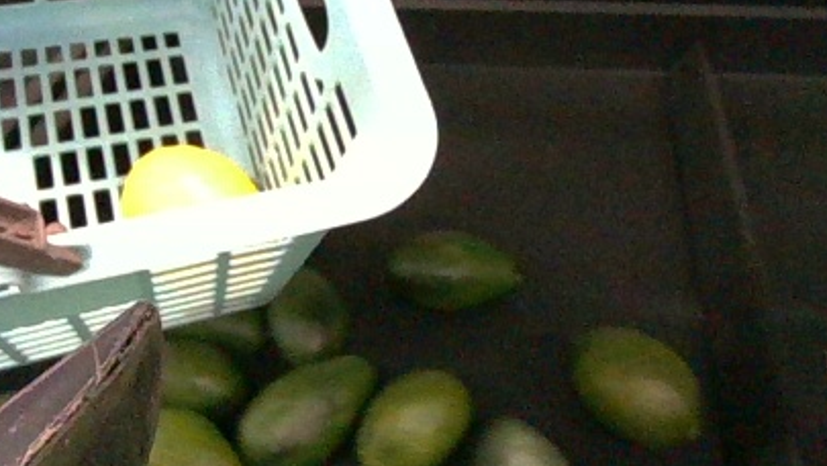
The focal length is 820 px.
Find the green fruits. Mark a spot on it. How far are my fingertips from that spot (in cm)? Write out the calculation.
Where the fingertips would meet: at (493, 337), depth: about 10.0 cm
Green fruits: at (419, 424), depth: about 46.3 cm
Ahead = object depth - fingertip depth = 46.3 - 10.0 = 36.3 cm
Right of the fingertips: about -1.4 cm
Down from the fingertips: about 13.1 cm
Straight-line distance = sqrt(ahead^2 + right^2 + down^2) = sqrt(36.3^2 + (-1.4)^2 + 13.1^2) = 38.6 cm
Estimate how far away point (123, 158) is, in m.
0.46
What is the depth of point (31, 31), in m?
0.48
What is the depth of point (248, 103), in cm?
44.8
